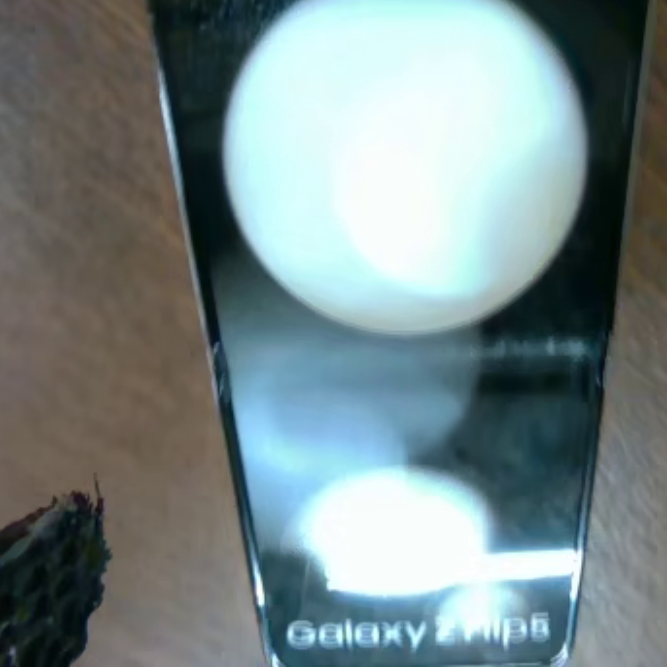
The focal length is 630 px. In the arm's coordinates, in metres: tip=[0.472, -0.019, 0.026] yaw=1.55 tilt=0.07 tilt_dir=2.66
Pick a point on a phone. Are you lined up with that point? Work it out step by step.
Phone: at (399, 358)
Spot straight below the gripper: (401, 437)
Gap right in the image: about 0.000 m
Gap up in the image: about 0.017 m
Image right, in the arm's axes = (cos(yaw), sin(yaw)) = (cos(1.55), sin(1.55)) = (0.021, 1.000)
Image up, in the arm's axes = (-sin(yaw), cos(yaw)) = (-1.000, 0.021)
Move = gap right * image right + gap up * image up = 0.000 * (0.021, 1.000) + 0.017 * (-1.000, 0.021) = (-0.017, 0.000) m
Target = tip + move = (0.472, -0.019) + (-0.017, 0.000) = (0.455, -0.019) m
Length of the move = sqrt((-0.017)^2 + 0.000^2) = 0.017 m
Lined up (within 0.02 m)? 0.017 < 0.02, so yes
